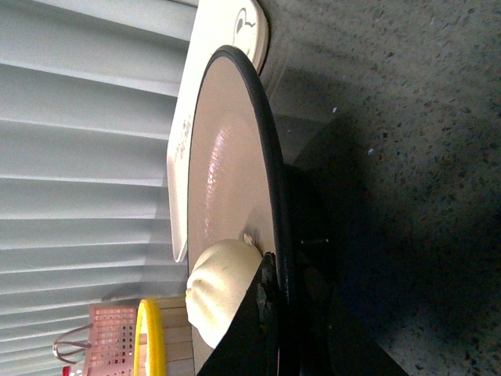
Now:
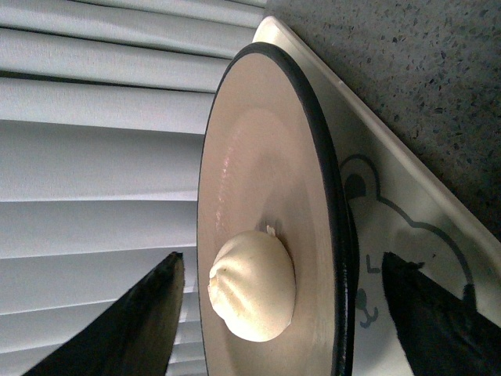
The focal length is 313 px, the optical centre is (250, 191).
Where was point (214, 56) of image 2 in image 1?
out of view
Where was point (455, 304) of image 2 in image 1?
on the gripper
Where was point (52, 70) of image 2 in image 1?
out of view
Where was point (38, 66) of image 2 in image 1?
out of view
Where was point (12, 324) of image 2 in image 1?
[14, 194]
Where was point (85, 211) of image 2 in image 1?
[82, 93]
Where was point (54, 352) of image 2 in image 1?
on the gripper
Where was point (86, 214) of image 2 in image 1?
[83, 95]
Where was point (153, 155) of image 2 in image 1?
[137, 50]
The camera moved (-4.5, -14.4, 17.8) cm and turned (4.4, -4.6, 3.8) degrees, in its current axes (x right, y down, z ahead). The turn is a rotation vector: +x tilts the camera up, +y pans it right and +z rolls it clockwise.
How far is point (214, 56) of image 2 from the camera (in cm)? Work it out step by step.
Match in image 1: out of view, so can't triangulate
Depth ≈ 30.3 cm
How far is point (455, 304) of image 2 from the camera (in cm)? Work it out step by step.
Match in image 1: it moves with the camera, so can't triangulate
Depth ≈ 7.3 cm
